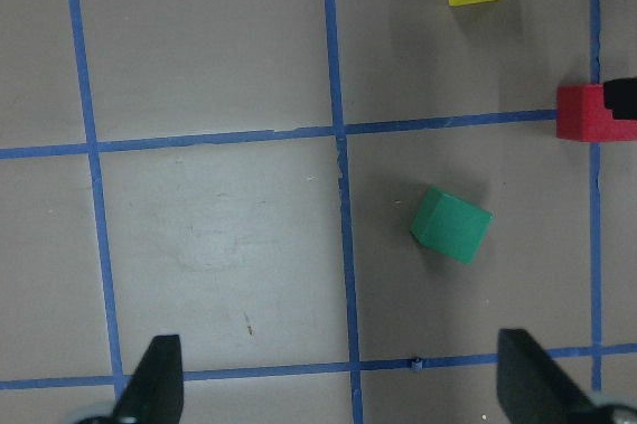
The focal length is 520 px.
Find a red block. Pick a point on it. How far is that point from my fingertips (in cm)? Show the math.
Where the fingertips would meet: at (335, 343), depth ~ 16.0 cm
Red block: at (584, 119), depth ~ 44.1 cm
Ahead = object depth - fingertip depth = 44.1 - 16.0 = 28.1 cm
Right of the fingertips ~ 23.4 cm
Down from the fingertips ~ -9.0 cm
Distance = sqrt(ahead**2 + right**2 + down**2) = sqrt(28.1**2 + 23.4**2 + (-9.0)**2) = 37.7 cm
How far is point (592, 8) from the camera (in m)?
0.48
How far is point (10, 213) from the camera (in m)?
0.51
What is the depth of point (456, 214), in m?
0.45
